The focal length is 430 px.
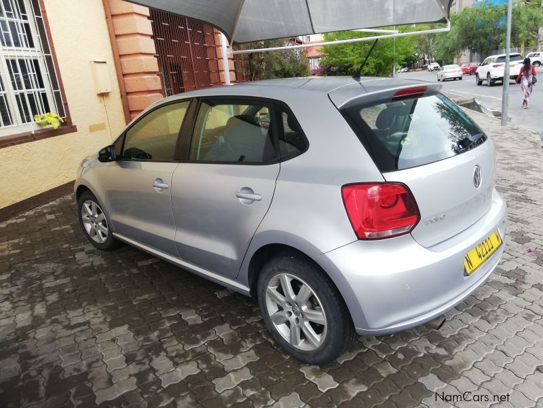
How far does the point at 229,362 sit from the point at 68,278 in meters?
2.12

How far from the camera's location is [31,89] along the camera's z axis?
6.61 metres

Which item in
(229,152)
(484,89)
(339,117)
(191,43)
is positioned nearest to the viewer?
(339,117)

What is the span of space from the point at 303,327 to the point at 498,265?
2181mm

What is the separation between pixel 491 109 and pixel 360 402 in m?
16.1

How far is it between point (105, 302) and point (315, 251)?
210 centimetres

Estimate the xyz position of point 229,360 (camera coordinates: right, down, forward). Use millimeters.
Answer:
(-264, 984, 2721)

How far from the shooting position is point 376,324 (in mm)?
2244

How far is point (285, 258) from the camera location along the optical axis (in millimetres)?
2510

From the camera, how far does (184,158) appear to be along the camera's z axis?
319 centimetres

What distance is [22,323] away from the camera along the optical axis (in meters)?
3.29

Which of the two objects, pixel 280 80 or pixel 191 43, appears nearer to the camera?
pixel 280 80

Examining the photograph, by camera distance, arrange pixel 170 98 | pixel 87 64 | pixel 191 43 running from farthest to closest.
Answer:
pixel 191 43
pixel 87 64
pixel 170 98

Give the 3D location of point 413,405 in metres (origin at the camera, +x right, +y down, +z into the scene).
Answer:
(0.75, 1.06, 2.27)

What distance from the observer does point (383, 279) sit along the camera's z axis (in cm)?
217

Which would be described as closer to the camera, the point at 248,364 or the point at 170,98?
the point at 248,364

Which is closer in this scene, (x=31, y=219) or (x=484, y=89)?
(x=31, y=219)

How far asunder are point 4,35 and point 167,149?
14.9ft

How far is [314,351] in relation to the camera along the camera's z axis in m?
2.54

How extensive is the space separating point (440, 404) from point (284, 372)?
0.87 meters

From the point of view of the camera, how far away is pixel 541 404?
2213mm

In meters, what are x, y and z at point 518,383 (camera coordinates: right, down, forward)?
(1.36, 0.99, 2.38)

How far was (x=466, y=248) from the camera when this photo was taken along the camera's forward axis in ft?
7.97
